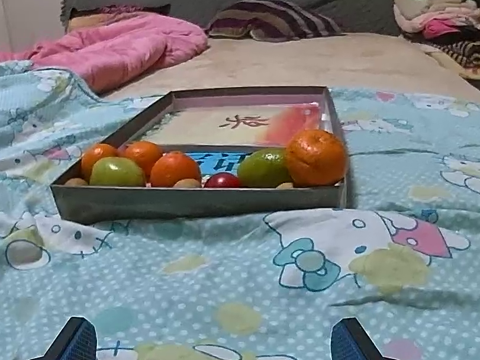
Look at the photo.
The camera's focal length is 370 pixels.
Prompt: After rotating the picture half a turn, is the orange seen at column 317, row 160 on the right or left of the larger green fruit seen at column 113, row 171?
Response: Left.

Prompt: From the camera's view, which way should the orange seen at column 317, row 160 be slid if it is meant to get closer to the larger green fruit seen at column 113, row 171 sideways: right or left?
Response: Left.

